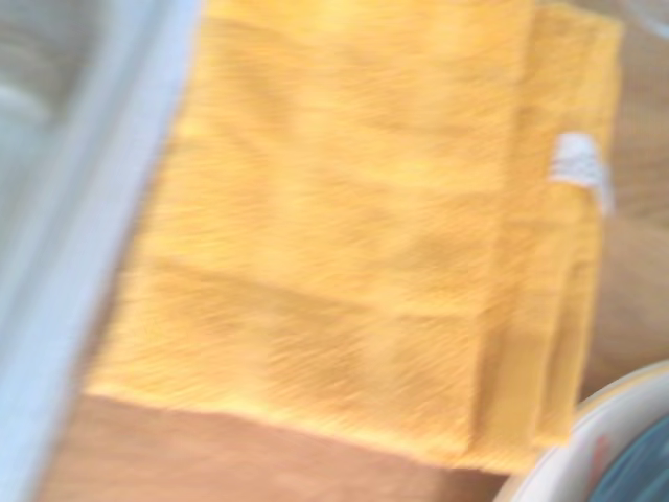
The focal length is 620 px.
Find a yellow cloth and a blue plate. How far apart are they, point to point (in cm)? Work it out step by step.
Yellow cloth: pixel (355, 230), depth ≈ 25.6 cm
Blue plate: pixel (641, 474), depth ≈ 24.4 cm
Offset in the image plane ≈ 14.5 cm
Depth offset = 25.6 - 24.4 = 1.2 cm
Total distance = √(offset in the image plane² + depth offset²) = √(14.5² + 1.2²) = 14.5 cm
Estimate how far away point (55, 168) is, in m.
0.24
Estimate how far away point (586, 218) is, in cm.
28.2
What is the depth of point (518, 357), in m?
0.26
